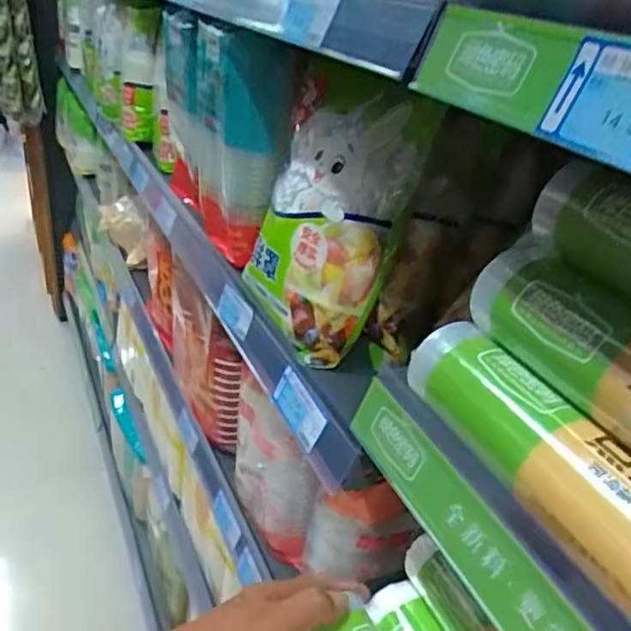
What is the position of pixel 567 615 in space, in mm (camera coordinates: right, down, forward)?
(113, 134, 282)

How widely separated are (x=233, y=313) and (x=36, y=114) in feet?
5.571

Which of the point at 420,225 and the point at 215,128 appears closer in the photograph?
the point at 420,225

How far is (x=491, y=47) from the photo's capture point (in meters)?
0.278

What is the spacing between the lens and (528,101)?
256 millimetres

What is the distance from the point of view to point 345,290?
52.4 cm

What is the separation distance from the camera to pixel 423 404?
374mm

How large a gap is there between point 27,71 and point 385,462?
6.321 feet

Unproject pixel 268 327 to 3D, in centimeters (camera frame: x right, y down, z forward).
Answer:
(-4.4, 1.2, 59.8)

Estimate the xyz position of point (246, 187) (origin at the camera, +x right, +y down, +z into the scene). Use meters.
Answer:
(-0.074, -0.137, 0.671)

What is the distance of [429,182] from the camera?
20.00 inches

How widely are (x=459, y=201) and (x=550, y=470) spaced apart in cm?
29.1

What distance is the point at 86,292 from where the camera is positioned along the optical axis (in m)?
2.101

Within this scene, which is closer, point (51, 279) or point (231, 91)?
point (231, 91)

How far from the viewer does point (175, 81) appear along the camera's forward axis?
0.830 meters

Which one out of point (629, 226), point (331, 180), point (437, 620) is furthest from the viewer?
point (331, 180)

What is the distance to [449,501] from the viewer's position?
0.352 metres

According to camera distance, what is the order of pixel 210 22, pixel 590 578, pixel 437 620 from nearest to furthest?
1. pixel 590 578
2. pixel 437 620
3. pixel 210 22

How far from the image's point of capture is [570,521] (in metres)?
0.276

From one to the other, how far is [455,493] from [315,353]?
0.729 feet

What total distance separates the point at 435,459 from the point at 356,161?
250mm

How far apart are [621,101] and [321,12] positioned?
255 millimetres

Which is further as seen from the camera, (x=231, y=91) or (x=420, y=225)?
(x=231, y=91)
